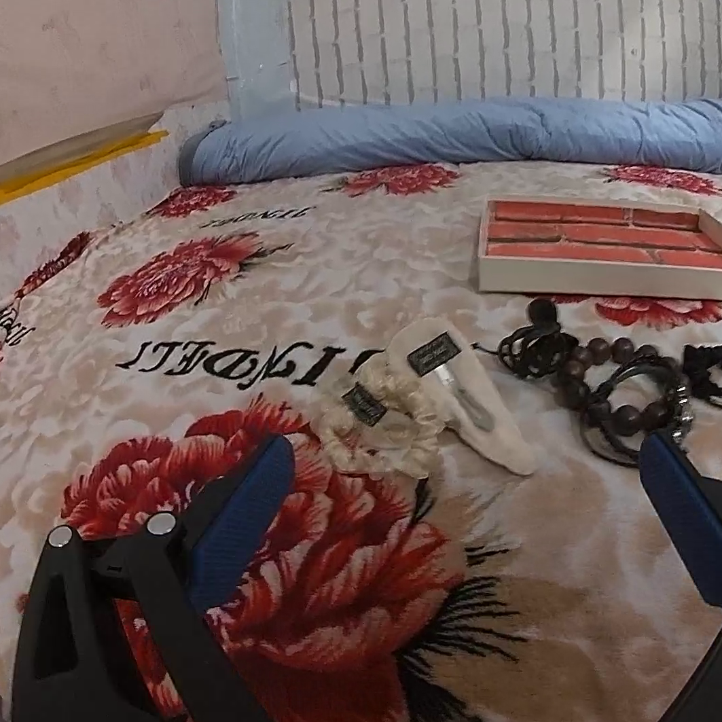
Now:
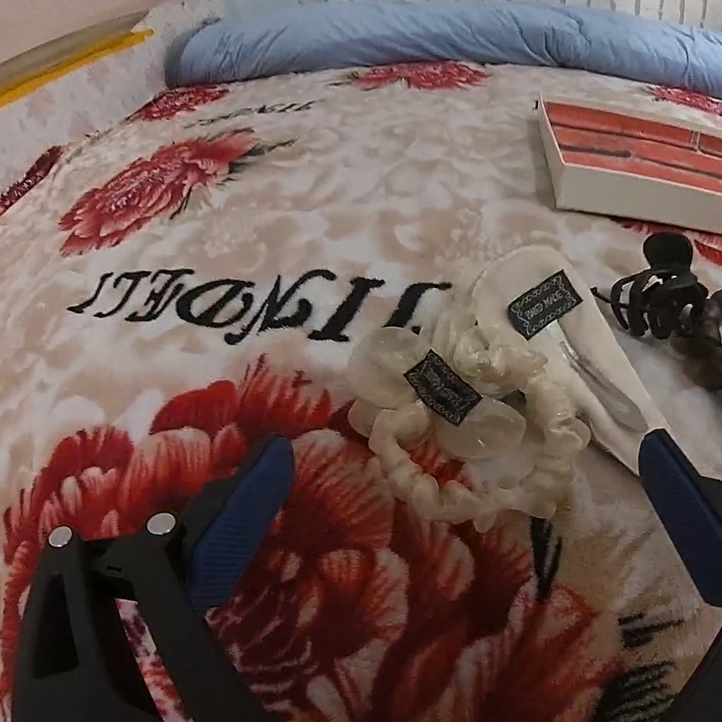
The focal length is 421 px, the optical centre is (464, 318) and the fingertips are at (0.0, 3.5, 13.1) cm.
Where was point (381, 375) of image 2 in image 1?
[331, 400]
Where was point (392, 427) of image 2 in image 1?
[329, 423]
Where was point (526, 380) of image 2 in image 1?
[407, 395]
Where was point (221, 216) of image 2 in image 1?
[234, 305]
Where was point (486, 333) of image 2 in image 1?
[391, 371]
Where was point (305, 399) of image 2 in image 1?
[287, 417]
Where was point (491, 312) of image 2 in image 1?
[398, 360]
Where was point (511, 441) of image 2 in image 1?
[408, 438]
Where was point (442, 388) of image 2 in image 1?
[362, 403]
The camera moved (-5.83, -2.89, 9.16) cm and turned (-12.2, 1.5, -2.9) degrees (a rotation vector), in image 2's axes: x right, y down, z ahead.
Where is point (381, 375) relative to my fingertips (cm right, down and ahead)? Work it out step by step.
Match in image 1: (331, 400)
Lens distortion: small
Corrected for the turn = (331, 400) rotated by (12.2, -1.5, 2.9) degrees = (319, 303)
Parallax in y = 303 - 375 = -72 px
Pixels from centre = 303 - 318 = -15 px
Depth = (focal length * move down - pixels from centre * move ahead) / parallax = (421 * (-2.89) - (-15) * 9.16) / (-72) = (-1216.69 - (-137.4)) / (-72) = -1079.29 / (-72) = 15.0 cm
Right of the camera = (x - centre x) * depth / focal length = (381 - 464) * 15.0 / 421 = -3.0 cm
Down from the camera = (y - centre y) * depth / focal length = (375 - 318) * 15.0 / 421 = 2.0 cm
From the fingertips = (right, down, depth) - fingertips = (-3.0, 2.0, 15.0) - (0.0, 3.5, 13.1) = (-3.0, -1.5, 1.9) cm
Would closing now pinch that exact spot? no
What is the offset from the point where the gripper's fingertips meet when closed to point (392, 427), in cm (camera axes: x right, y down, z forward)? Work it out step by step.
Match in image 1: (329, 423)
Lens distortion: small
Corrected for the turn = (329, 423) rotated by (12.2, -1.5, 2.9) degrees = (318, 325)
Parallax in y = 325 - 427 = -102 px
Pixels from centre = 325 - 318 = 7 px
Depth = (focal length * move down - pixels from centre * move ahead) / parallax = (421 * (-2.89) - 7 * 9.16) / (-102) = (-1216.69 - 64.12) / (-102) = -1280.81 / (-102) = 12.6 cm
Right of the camera: about -2.2 cm
Down from the camera: about 3.4 cm
From the fingertips = (right, down, depth) - fingertips = (-2.2, 3.4, 12.6) - (0.0, 3.5, 13.1) = (-2.2, -0.1, -0.5) cm
Would closing now pinch that exact spot? maybe
